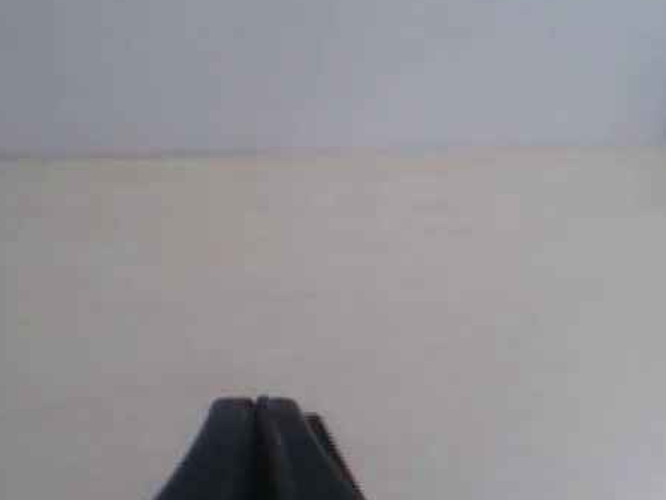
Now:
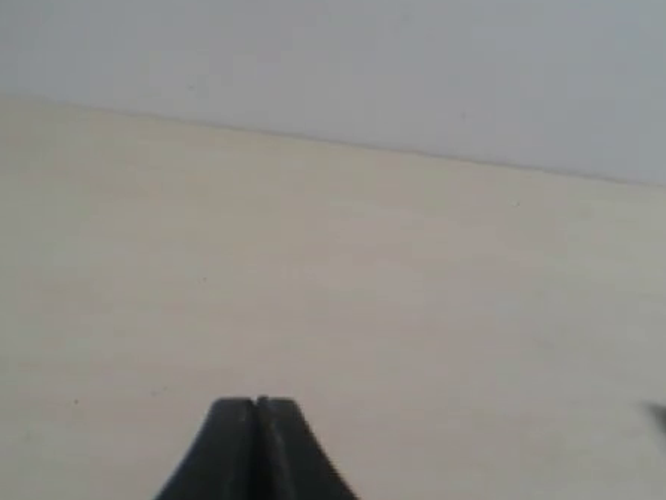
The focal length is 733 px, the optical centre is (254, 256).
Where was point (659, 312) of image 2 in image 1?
[299, 327]
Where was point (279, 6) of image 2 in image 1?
out of view
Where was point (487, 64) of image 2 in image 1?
[131, 80]
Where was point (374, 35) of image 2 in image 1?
[3, 62]
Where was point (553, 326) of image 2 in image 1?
[205, 370]
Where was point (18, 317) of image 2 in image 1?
out of view
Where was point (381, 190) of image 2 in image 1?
[39, 230]
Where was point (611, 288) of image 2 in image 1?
[260, 309]
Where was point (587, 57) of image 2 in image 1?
[225, 65]
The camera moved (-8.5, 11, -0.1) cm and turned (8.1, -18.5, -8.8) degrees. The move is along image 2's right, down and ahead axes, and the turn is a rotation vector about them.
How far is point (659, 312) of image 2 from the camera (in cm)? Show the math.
Match in image 1: (299, 327)
Lens distortion: small
With the camera's turn undone = (299, 327) rotated by (-8.1, 18.5, 8.8) degrees = (533, 470)
Disparity in y = 470 - 312 = 158 px
Pixels from centre = 470 - 256 = 214 px
Depth = (focal length × move down - pixels from centre × move ahead) / disparity = (733 × 11 - 214 × (-0.1)) / 158 = (8063 - (-21.4)) / 158 = 8084.4 / 158 = 51.2 cm
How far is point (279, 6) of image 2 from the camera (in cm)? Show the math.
Match in image 1: out of view, so can't triangulate
Estimated depth ≈ 62.3 cm
